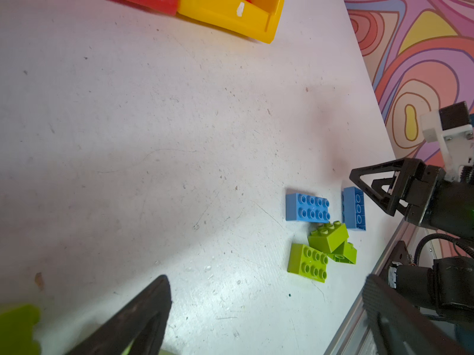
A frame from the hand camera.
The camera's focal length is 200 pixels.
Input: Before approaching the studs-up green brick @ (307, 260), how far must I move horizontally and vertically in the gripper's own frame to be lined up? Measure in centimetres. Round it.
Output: right by 5, down by 10
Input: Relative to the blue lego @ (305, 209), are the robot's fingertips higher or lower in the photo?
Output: Lower.
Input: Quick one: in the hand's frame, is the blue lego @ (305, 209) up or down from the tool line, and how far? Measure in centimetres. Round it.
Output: down by 6
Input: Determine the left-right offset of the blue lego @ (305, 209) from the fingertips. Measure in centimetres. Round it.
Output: right by 5
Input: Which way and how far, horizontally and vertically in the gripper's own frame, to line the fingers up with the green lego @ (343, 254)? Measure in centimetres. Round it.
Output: right by 10, down by 12
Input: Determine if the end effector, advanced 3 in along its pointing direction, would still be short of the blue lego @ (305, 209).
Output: Yep.
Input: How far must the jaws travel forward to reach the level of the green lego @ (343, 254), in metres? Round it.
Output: 0.13
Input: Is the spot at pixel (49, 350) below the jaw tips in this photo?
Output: Yep.
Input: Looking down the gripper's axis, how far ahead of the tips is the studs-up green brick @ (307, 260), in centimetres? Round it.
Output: 11
